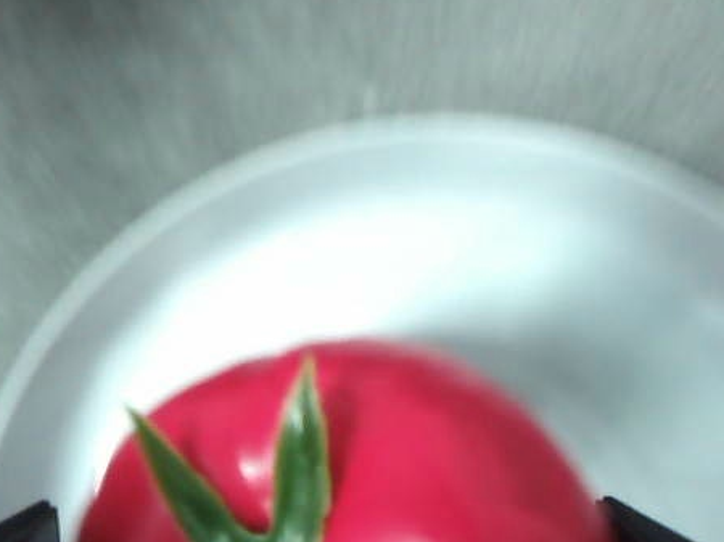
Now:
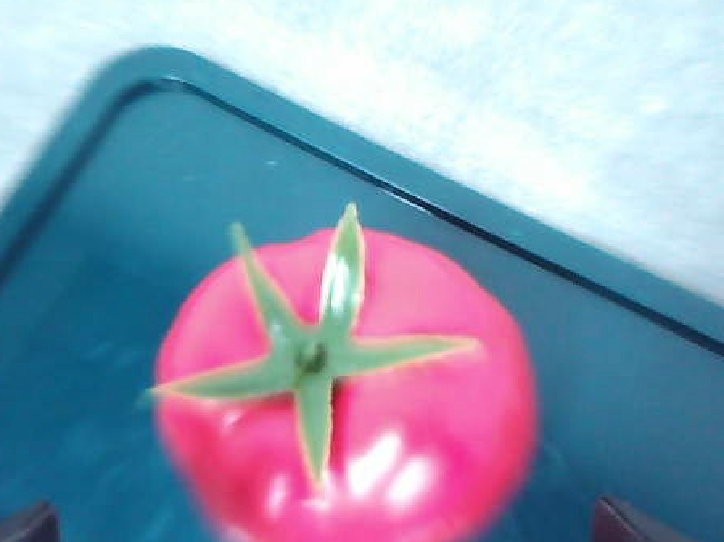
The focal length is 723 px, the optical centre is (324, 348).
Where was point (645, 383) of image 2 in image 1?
out of view
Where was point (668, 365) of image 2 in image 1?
out of view
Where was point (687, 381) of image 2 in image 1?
out of view
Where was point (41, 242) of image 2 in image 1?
out of view
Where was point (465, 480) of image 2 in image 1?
out of view
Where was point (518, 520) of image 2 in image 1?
out of view
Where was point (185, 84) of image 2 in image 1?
out of view
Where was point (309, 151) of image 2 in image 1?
out of view
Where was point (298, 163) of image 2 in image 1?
out of view
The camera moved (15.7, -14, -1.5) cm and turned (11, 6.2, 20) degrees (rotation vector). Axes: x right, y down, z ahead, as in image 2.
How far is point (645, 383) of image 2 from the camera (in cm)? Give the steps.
In image 1: out of view, so can't triangulate
Depth ≈ 19.8 cm
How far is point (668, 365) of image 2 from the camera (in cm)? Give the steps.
In image 1: out of view, so can't triangulate
Depth ≈ 19.9 cm
